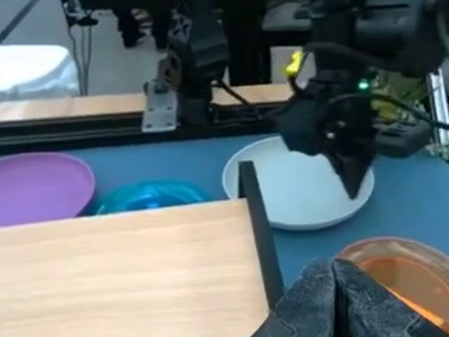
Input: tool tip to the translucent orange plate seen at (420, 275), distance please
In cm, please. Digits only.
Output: 39.9
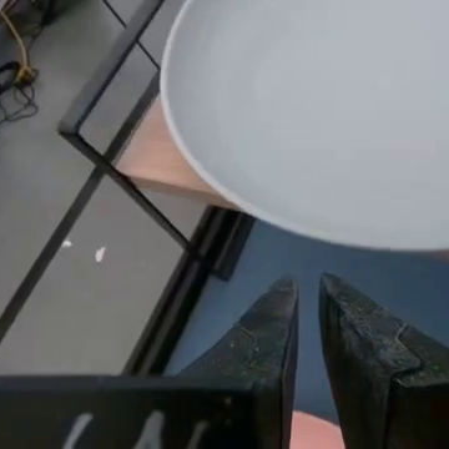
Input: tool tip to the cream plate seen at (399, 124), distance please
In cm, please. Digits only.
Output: 8.0
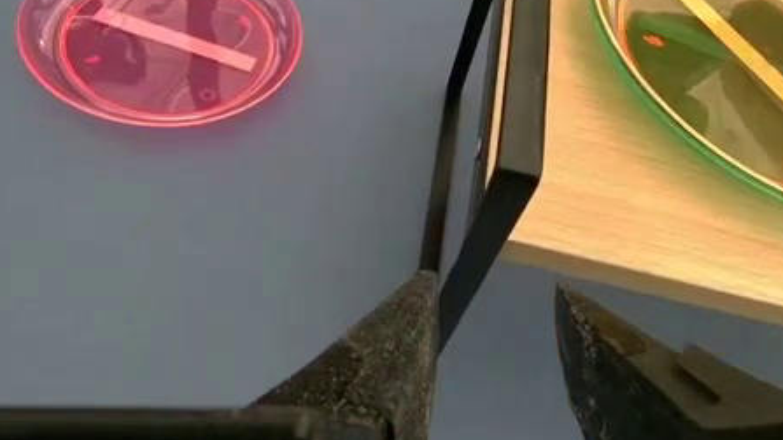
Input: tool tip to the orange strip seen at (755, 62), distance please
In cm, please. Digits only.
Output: 18.2
